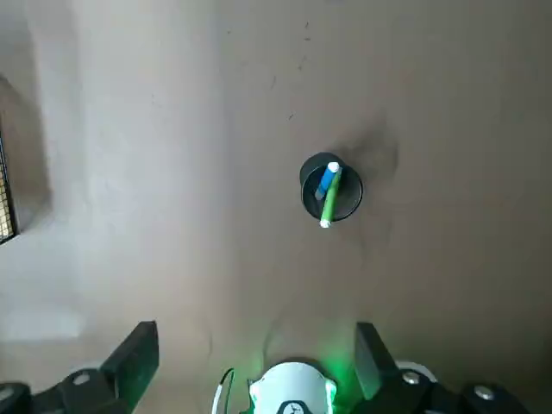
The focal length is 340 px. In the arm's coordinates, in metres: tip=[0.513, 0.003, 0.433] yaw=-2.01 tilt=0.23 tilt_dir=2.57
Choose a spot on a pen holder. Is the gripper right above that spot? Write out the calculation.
Pen holder: pixel (348, 197)
Where the gripper would land: (280, 154)
Offset right in the image ≈ 0.103 m
Offset up in the image ≈ -0.050 m
Image right, in the arm's axes = (cos(yaw), sin(yaw)) = (cos(-2.01), sin(-2.01)) = (-0.425, -0.905)
Image up, in the arm's axes = (-sin(yaw), cos(yaw)) = (0.905, -0.425)
Move = offset right × image right + offset up × image up = 0.103 × (-0.425, -0.905) + (-0.050) × (0.905, -0.425) = (-0.089, -0.072) m
Goal = tip + move = (0.513, 0.003) + (-0.089, -0.072) = (0.424, -0.069) m
Distance to move = √((-0.089)² + (-0.072)²) = 0.114 m
Lined up (within 0.02 m)? 0.114 ≥ 0.02, so no
